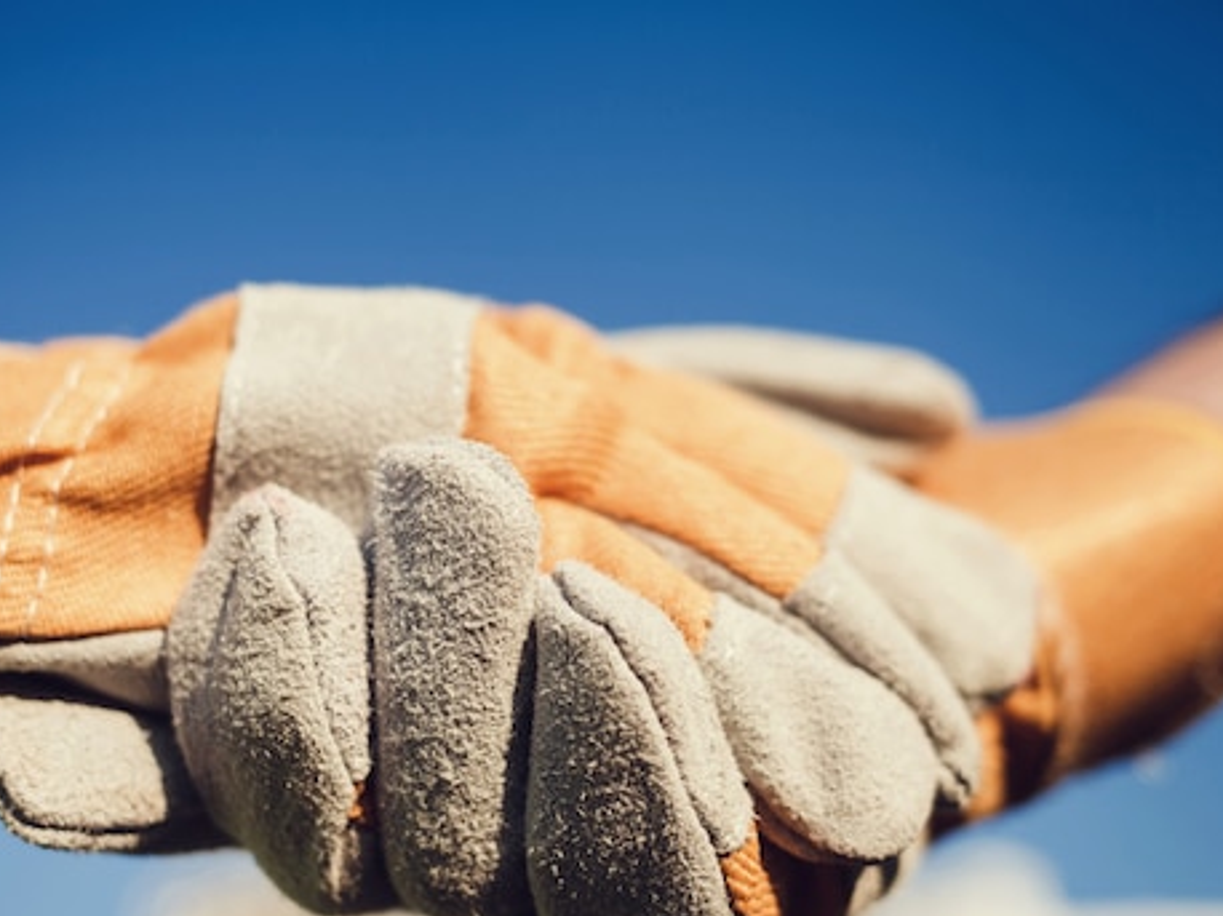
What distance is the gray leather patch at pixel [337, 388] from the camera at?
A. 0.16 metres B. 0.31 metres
B

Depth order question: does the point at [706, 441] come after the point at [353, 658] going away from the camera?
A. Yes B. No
A

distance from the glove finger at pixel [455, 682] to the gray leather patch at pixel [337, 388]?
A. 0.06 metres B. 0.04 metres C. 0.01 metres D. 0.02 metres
A

